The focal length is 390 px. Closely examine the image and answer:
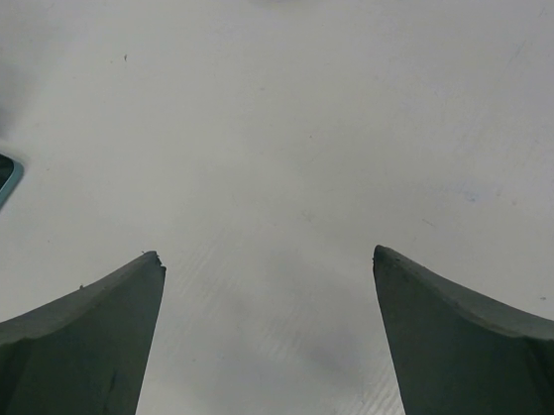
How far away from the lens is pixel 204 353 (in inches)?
10.10

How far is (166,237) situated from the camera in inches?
11.34

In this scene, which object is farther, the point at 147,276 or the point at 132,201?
the point at 132,201

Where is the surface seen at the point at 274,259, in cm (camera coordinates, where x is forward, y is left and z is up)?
(27.6, 0.2, -3.7)

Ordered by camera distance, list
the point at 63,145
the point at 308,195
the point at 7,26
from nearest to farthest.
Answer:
1. the point at 308,195
2. the point at 63,145
3. the point at 7,26

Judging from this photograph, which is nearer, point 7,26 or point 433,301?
point 433,301

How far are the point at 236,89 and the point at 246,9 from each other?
0.298 feet

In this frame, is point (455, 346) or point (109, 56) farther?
point (109, 56)

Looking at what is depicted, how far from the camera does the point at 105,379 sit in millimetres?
96

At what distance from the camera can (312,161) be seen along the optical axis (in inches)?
11.82

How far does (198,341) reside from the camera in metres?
0.260

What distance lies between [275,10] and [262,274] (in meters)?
0.246

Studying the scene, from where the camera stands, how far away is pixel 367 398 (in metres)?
0.240

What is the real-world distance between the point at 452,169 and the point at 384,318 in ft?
0.626

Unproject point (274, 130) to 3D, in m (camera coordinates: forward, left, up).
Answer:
(0.313, 0.002, 0.062)

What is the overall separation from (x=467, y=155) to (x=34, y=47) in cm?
40.2

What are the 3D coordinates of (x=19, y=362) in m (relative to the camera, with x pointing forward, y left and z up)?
(0.064, 0.044, -0.026)

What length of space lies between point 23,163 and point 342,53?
287 mm

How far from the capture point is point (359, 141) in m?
0.304

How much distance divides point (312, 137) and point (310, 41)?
0.319 feet

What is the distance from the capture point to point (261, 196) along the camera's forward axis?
0.294 m

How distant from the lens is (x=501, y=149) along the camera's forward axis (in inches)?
11.48

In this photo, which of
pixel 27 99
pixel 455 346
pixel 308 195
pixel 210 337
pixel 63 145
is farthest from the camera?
pixel 27 99
